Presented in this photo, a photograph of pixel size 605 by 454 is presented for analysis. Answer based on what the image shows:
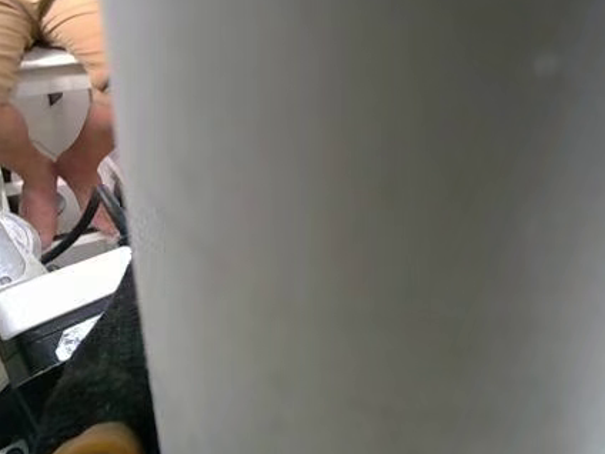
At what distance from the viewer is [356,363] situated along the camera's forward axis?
5.8cm

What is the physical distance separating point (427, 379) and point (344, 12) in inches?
1.39

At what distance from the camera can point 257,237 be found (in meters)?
0.05

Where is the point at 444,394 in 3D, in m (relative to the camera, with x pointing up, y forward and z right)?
(-0.016, 0.060, 0.014)

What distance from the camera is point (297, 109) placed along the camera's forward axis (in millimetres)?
49

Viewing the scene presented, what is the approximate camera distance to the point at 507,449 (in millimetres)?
64

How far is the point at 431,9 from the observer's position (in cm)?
4.6

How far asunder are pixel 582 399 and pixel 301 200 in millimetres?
36

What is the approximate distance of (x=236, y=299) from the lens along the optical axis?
5.8cm

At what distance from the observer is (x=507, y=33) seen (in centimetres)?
4.6

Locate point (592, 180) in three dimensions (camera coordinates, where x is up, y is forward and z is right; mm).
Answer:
(4, 51, 24)

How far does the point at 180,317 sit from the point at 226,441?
0.01 m

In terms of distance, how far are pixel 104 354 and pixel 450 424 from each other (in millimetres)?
41

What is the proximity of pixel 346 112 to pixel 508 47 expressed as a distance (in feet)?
0.04

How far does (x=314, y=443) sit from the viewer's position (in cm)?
6.3

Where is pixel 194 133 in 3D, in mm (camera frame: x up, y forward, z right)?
(9, 53, -10)

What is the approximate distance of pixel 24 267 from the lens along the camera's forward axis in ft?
0.80

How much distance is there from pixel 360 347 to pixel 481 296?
0.040 feet
